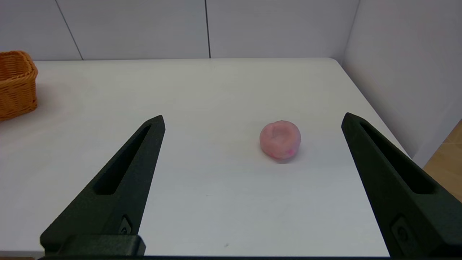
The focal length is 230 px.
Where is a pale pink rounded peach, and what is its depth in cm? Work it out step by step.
Position in the image: (279, 134)
Endpoints: (260, 139), (300, 139)
Size in the image = 300 - 260 = 40 px
Physical size ≈ 5.8 cm
Distance = focal length * physical size / size in the image = 230 * 5.8 / 40 = 33.4 cm
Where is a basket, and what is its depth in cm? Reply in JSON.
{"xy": [20, 100], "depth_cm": 44.3}
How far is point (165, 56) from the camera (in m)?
0.655
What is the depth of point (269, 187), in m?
0.303
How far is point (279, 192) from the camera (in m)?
0.297
